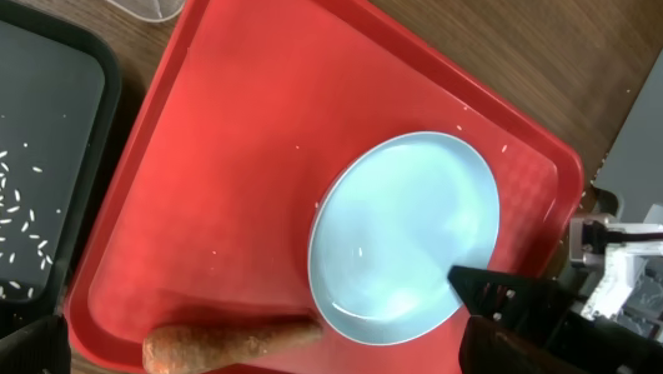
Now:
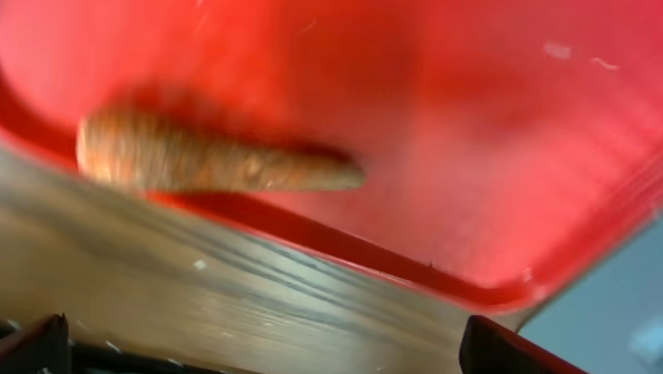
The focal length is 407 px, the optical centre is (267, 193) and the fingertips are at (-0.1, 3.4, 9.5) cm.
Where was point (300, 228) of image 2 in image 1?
out of view
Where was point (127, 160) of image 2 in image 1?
[179, 361]
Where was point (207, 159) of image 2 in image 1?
[224, 346]
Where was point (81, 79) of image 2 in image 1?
[141, 313]
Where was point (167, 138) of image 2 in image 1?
[199, 339]
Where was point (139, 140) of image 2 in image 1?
[183, 346]
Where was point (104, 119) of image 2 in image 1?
[161, 338]
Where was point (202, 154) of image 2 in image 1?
[221, 344]
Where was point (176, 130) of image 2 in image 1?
[203, 333]
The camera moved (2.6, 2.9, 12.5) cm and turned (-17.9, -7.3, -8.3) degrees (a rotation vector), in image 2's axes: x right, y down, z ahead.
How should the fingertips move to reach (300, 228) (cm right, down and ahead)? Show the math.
Match in image 1: out of view, so can't triangulate
Depth by eye ≈ 24.2 cm
Right of the camera = (x - centre x) · depth / focal length = (300 - 267) · 24.2 / 407 = 2.0 cm
Down from the camera = (y - centre y) · depth / focal length = (228 - 193) · 24.2 / 407 = 2.1 cm
From the fingertips = (right, down, depth) - fingertips = (2.0, 2.1, 24.2) - (-0.1, 3.4, 9.5) = (2.1, -1.3, 14.7) cm
Is that point where the fingertips would close? no
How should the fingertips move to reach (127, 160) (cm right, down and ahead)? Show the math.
Match in image 1: (179, 361)
Lens distortion: small
Corrected for the turn = (179, 361) rotated by (17.9, 7.3, 8.3) degrees = (224, 214)
Disparity in x = 224 - 127 = 97 px
Pixels from centre = 224 - 267 = -43 px
Depth = (focal length · move right - pixels from centre · move ahead) / disparity = (407 · 2.6 - (-43) · 12.5) / 97 = (1058.2 - (-537.5)) / 97 = 1595.7 / 97 = 16.5 cm
Right of the camera = (x - centre x) · depth / focal length = (127 - 267) · 16.5 / 407 = -5.7 cm
Down from the camera = (y - centre y) · depth / focal length = (160 - 193) · 16.5 / 407 = -1.3 cm
From the fingertips = (right, down, depth) - fingertips = (-5.7, -1.3, 16.5) - (-0.1, 3.4, 9.5) = (-5.6, -4.7, 7.0) cm
Is that point where the fingertips would close? no
